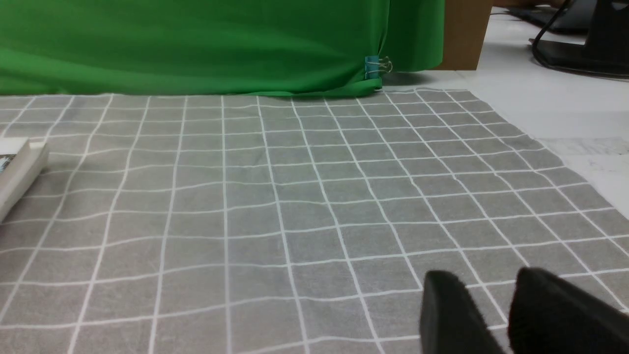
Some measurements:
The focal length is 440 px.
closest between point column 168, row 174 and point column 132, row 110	point column 168, row 174
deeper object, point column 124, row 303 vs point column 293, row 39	point column 293, row 39
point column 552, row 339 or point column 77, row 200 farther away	point column 77, row 200
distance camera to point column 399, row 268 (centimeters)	32.3
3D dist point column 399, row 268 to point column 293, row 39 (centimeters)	35.3
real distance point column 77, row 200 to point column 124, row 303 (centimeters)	13.4
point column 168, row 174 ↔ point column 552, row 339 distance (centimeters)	38.3
